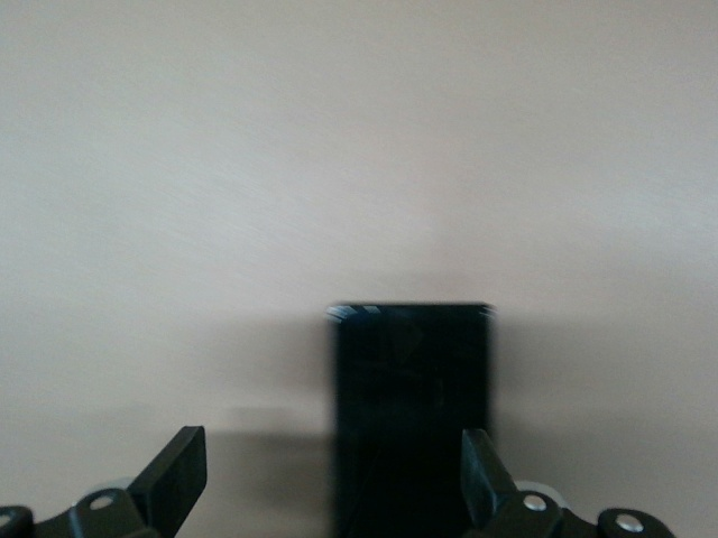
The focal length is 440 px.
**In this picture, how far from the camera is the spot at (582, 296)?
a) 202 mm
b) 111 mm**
a

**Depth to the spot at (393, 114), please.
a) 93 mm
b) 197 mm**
b

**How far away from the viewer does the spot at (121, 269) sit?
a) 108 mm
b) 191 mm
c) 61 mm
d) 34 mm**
b

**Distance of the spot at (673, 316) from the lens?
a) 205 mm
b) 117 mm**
a

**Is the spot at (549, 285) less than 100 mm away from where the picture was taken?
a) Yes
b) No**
b

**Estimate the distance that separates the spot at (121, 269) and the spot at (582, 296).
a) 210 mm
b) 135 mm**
a

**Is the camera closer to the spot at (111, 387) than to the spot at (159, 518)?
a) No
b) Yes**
a

